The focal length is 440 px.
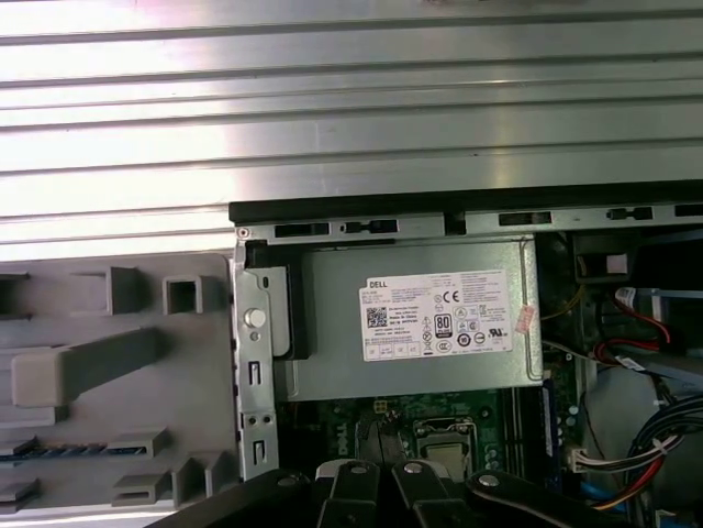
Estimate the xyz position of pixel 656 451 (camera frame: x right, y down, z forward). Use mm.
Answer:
(223, 132, 313)

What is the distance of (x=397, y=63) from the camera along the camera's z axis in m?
0.39

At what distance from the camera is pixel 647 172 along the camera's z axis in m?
0.39

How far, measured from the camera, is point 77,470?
366 mm

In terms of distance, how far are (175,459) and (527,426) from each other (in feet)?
0.98

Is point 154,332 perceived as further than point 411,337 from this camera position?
Yes

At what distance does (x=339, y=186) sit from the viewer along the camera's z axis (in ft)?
1.26

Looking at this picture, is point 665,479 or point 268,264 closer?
point 268,264

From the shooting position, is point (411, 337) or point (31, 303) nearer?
point (411, 337)

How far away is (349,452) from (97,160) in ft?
1.09

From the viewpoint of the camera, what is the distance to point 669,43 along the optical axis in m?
0.39

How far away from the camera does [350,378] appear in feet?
0.73

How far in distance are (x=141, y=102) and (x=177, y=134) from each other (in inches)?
1.72

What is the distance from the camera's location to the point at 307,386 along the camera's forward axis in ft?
0.73

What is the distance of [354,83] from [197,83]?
140mm

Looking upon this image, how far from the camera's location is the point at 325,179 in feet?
1.26

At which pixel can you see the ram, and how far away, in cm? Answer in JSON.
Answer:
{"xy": [68, 450], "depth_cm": 35.6}

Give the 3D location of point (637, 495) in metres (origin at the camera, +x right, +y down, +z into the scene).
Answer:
(0.214, 0.167, 0.320)
